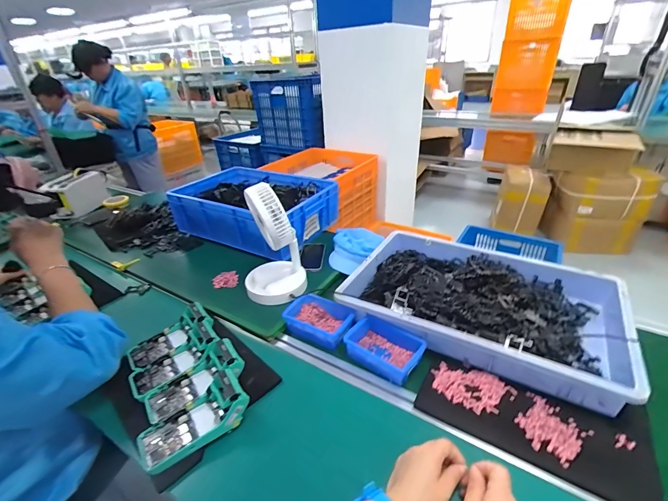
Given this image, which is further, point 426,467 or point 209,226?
point 209,226

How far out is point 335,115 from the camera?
1.866 m

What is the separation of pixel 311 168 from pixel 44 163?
1.253 m

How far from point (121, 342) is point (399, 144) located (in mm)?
1697

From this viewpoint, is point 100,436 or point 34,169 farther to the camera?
point 34,169

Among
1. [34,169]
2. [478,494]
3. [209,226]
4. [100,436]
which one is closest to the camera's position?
[478,494]

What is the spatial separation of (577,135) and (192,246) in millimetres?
2471

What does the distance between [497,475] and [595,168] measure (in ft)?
7.912

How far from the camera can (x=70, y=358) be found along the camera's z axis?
20.07 inches

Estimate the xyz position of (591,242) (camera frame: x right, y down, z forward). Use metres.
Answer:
(1.749, -0.053, 2.253)

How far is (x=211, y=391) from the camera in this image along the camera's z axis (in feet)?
1.873

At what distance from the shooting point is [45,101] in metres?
1.741

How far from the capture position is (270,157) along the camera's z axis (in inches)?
86.08

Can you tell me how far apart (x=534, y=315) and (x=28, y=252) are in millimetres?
1017

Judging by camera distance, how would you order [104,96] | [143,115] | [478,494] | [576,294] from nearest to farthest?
1. [478,494]
2. [576,294]
3. [104,96]
4. [143,115]

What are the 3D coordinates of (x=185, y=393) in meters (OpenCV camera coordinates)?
(-0.268, 0.258, 0.598)

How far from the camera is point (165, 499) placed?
74.7cm

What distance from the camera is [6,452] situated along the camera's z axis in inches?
20.53

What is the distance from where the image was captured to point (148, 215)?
1235mm

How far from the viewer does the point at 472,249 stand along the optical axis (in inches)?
35.88

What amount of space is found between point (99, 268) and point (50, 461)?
0.516 meters

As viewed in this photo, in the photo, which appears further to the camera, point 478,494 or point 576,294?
point 576,294

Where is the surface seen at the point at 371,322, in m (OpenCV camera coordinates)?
(0.083, 0.159, 0.727)
